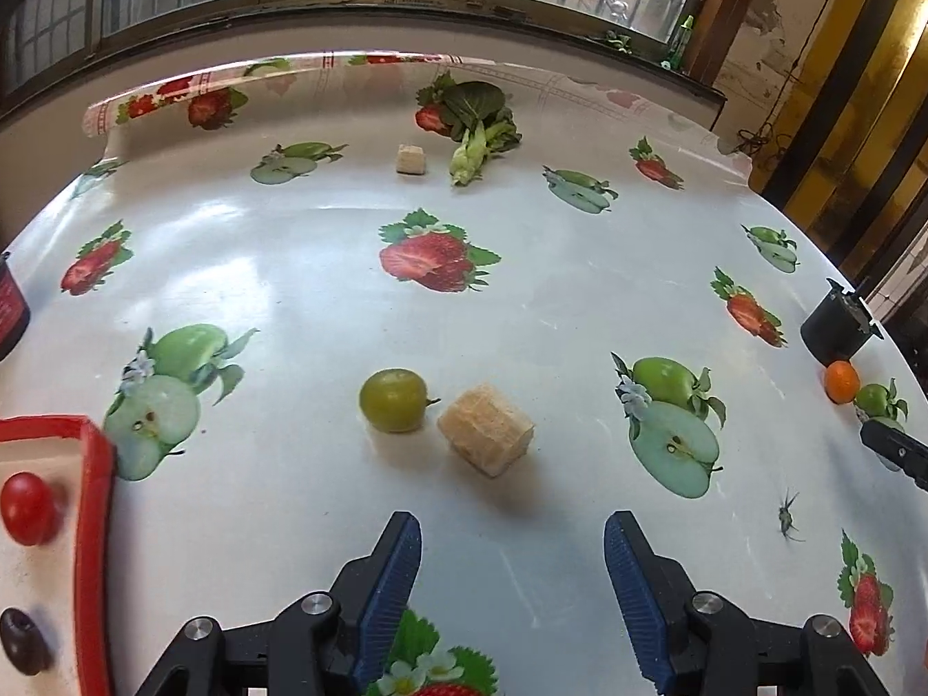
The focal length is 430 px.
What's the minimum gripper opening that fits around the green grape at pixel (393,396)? 0.028 m
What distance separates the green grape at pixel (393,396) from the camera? 0.160 m
